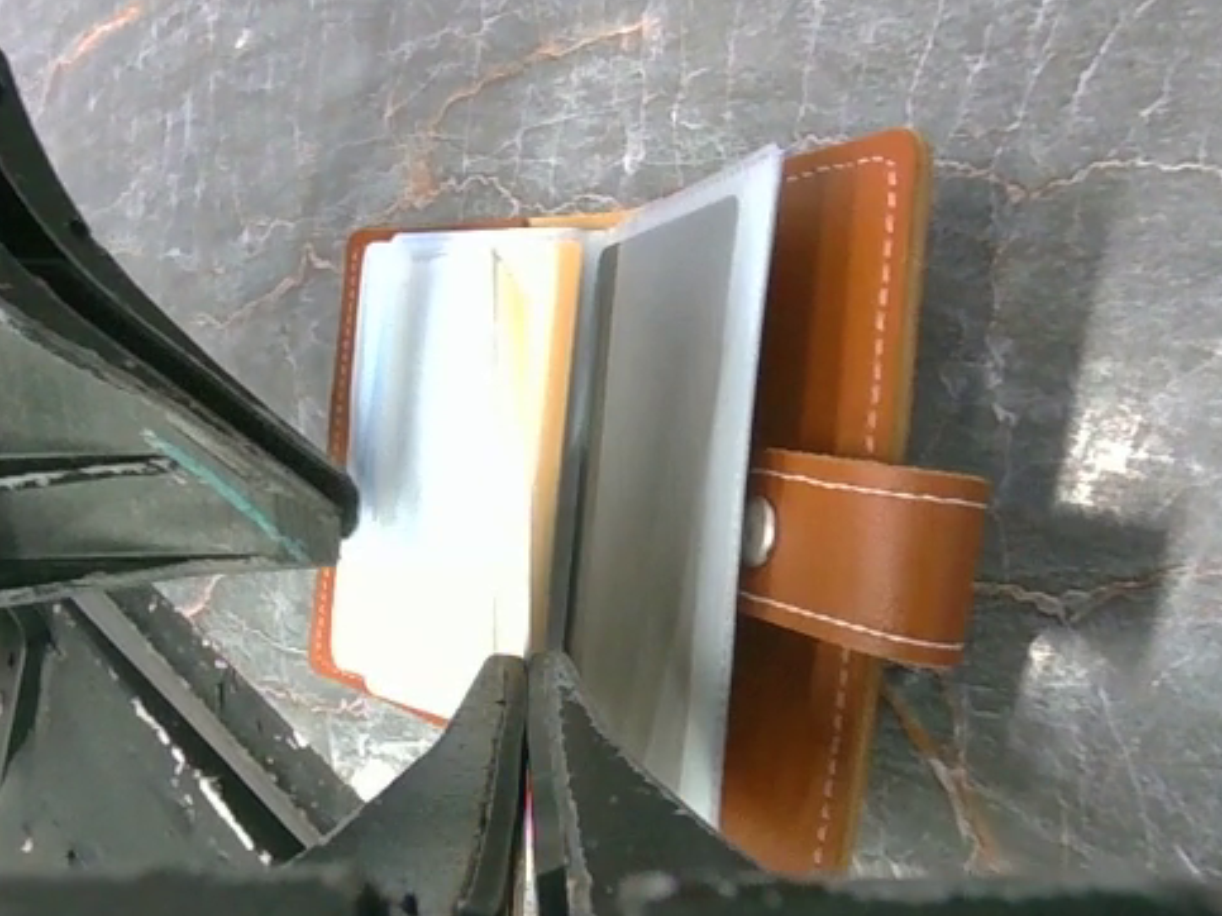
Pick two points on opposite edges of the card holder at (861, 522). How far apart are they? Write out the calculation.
Real size ≈ 2.8 cm
Opposite edges: (747, 490), (983, 514)
Size in the image = sqrt((983 - 747)^2 + (514 - 490)^2) = 237 px
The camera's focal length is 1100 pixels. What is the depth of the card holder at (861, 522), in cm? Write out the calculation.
Distance = focal length * real size / size in the image = 1100 * 2.8 / 237 = 13.0 cm
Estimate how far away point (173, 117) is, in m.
0.340
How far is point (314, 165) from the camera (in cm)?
27.9
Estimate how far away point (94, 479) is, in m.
0.210
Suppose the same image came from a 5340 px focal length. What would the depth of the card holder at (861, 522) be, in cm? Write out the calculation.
Distance = focal length * real size / size in the image = 5340 * 2.8 / 237 = 63.1 cm
